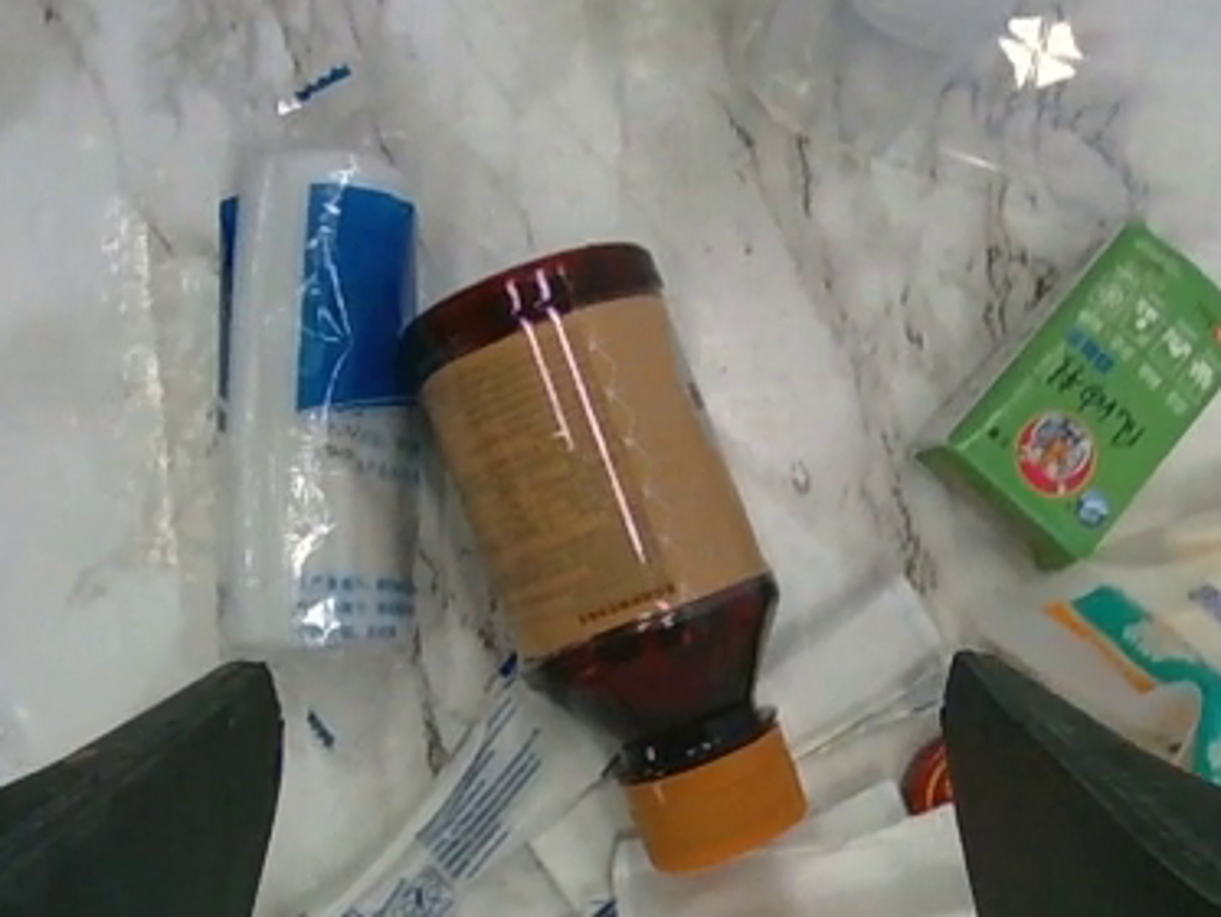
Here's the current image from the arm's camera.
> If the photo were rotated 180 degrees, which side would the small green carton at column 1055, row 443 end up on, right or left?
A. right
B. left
B
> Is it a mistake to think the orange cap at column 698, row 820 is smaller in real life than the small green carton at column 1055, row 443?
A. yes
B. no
B
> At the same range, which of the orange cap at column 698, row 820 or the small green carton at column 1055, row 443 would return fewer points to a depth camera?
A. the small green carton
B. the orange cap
B
